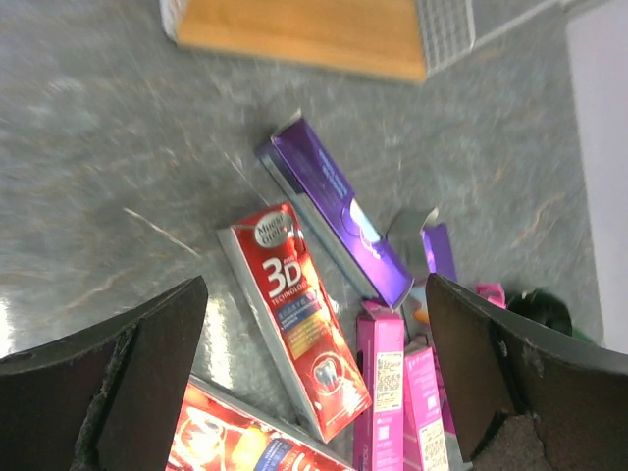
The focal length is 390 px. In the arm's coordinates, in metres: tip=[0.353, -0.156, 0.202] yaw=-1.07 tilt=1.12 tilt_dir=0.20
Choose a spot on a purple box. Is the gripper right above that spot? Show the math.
Purple box: at (295, 157)
Where the gripper would land: (193, 290)
Gap right in the picture ≈ 0.064 m
Gap up in the picture ≈ 0.108 m
Picture right, in the arm's axes = (cos(yaw), sin(yaw)) = (cos(-1.07), sin(-1.07)) = (0.480, -0.877)
Picture up, in the arm's axes = (-sin(yaw), cos(yaw)) = (0.877, 0.480)
Move = gap right · picture right + gap up · picture up = 0.064 · (0.480, -0.877) + 0.108 · (0.877, 0.480) = (0.125, -0.004) m
Target = tip + move = (0.353, -0.156) + (0.125, -0.004) = (0.478, -0.160) m
Distance to move = √(0.125² + (-0.004)²) = 0.125 m
Lined up (within 0.02 m)? 0.125 ≥ 0.02, so no
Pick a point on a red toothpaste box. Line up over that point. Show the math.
Red toothpaste box: at (265, 247)
Where the gripper would land: (193, 290)
Gap right in the picture ≈ 0.045 m
Gap up in the picture ≈ 0.034 m
Picture right, in the arm's axes = (cos(yaw), sin(yaw)) = (cos(-1.07), sin(-1.07)) = (0.480, -0.877)
Picture up, in the arm's axes = (-sin(yaw), cos(yaw)) = (0.877, 0.480)
Move = gap right · picture right + gap up · picture up = 0.045 · (0.480, -0.877) + 0.034 · (0.877, 0.480) = (0.051, -0.023) m
Target = tip + move = (0.353, -0.156) + (0.051, -0.023) = (0.404, -0.179) m
Distance to move = √(0.051² + (-0.023)²) = 0.056 m
Lined up before the move (within 0.02 m)? 0.056 ≥ 0.02, so no
